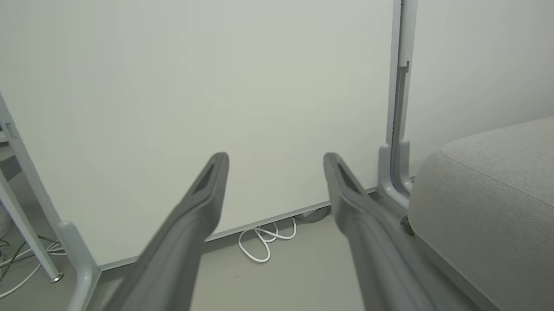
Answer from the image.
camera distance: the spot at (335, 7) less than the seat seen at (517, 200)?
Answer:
nope
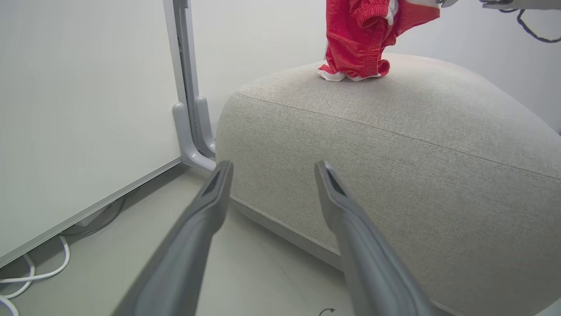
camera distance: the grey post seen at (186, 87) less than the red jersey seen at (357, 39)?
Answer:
nope
